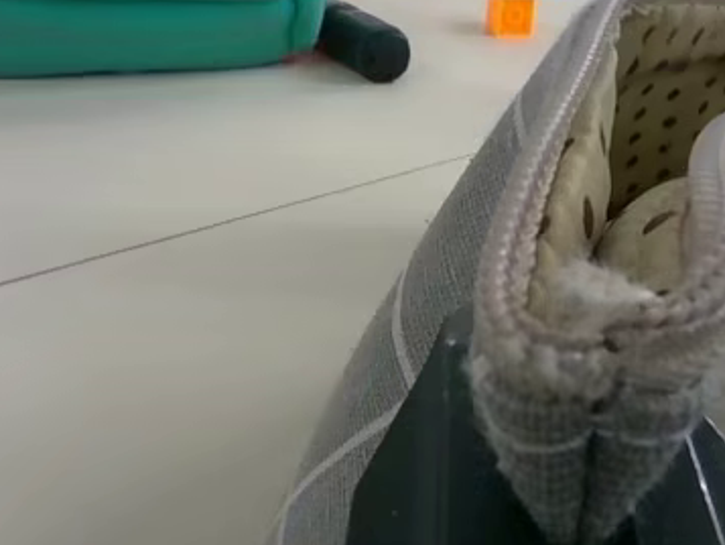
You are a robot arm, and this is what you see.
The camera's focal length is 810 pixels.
Query: Between the point at (472, 470) and the point at (33, 253), which is at greater depth?
Result: point at (33, 253)
Query: distance from the point at (504, 480) to the point at (33, 253), in inches? Digits only.
Result: 10.5
Query: Where along the depth axis is the point at (413, 401), counting from the camera, in inches? Digits only.
Result: 2.8
Query: Please report the distance between the lens and the point at (669, 470). Measure in inches. Digits only.
Result: 2.4
Query: In the actual world, the point at (715, 45) is how far from the point at (472, 470), in inches? Digits only.
Result: 4.2
Query: Please tell me the depth of the point at (504, 480) as seen from the camera. Measure in inches. Digits only.
Result: 2.4
